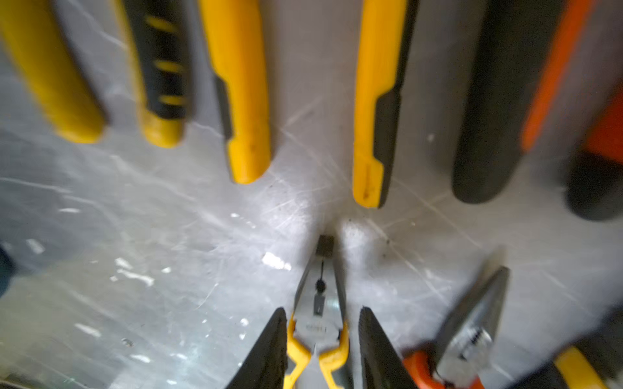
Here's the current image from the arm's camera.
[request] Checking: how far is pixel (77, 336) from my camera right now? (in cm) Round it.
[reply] Its depth is about 20 centimeters.
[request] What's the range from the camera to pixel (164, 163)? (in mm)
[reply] The depth is 97 millimeters.
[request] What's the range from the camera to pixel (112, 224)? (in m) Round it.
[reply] The camera is 0.12 meters from pixel (112, 224).
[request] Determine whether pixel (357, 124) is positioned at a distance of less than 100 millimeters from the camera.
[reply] yes
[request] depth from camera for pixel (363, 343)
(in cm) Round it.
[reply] Depth: 8 centimeters.
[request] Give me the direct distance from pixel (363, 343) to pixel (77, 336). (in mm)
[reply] Best guess: 271 millimeters.
